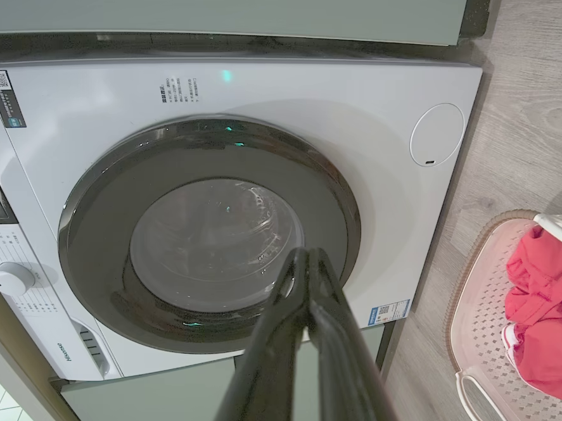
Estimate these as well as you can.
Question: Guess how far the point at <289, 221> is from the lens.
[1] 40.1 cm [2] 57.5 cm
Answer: [2] 57.5 cm

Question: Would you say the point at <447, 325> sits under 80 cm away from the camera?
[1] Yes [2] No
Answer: [1] Yes

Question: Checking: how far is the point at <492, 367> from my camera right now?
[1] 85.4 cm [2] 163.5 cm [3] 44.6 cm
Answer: [3] 44.6 cm

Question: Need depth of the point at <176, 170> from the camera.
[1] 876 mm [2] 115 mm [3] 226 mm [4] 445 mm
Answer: [4] 445 mm

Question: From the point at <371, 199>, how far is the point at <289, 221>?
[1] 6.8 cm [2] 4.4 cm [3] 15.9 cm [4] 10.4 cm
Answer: [3] 15.9 cm

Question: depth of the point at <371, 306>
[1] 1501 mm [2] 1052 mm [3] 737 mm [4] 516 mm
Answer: [3] 737 mm

